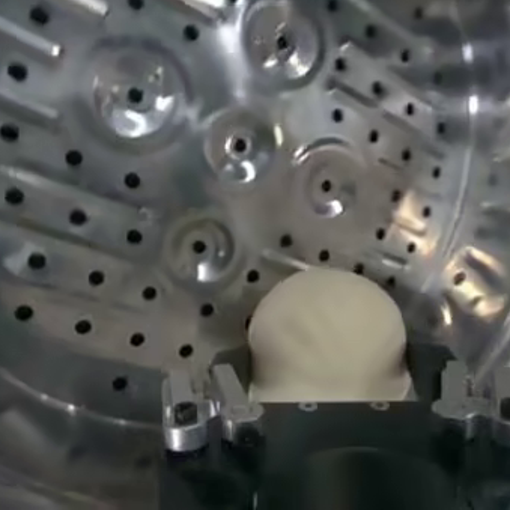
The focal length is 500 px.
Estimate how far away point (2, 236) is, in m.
0.19
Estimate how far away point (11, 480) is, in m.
0.17
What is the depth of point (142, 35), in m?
0.20
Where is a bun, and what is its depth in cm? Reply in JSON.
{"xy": [325, 336], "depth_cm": 22.3}
